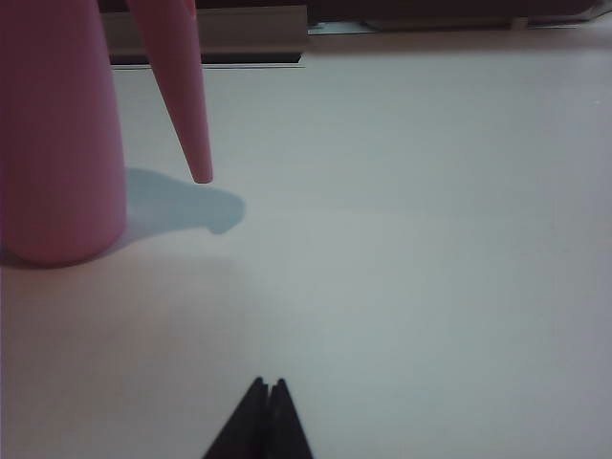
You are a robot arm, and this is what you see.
[request] How far is the surface at (x=378, y=291) located from the surface at (x=51, y=432)?
A: 19.4 cm
B: 10.8 cm
[reply] A
[request] Estimate the camera's range to the surface at (x=64, y=76).
A: 50.2 cm
B: 23.7 cm
[reply] B
[request] Pick the farther one: the surface at (x=514, y=166) or the surface at (x=378, y=291).
A: the surface at (x=378, y=291)
B: the surface at (x=514, y=166)
[reply] B
[request] How far do you reckon the surface at (x=142, y=97) is from the surface at (x=84, y=351)?
A: 23.5 cm
B: 67.0 cm
C: 113.2 cm
D: 39.7 cm
[reply] D
[request] How far back from the lens is the surface at (x=84, y=351)?
A: 25.6 cm
B: 14.9 cm
C: 5.1 cm
D: 8.7 cm
[reply] A
[request] Order the surface at (x=142, y=97) and the surface at (x=51, y=432) by distance to the camera: which is closest?
A: the surface at (x=51, y=432)
B: the surface at (x=142, y=97)
[reply] A
